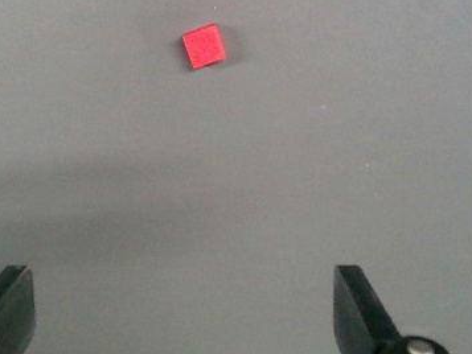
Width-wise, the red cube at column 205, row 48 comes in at 4 centimetres.
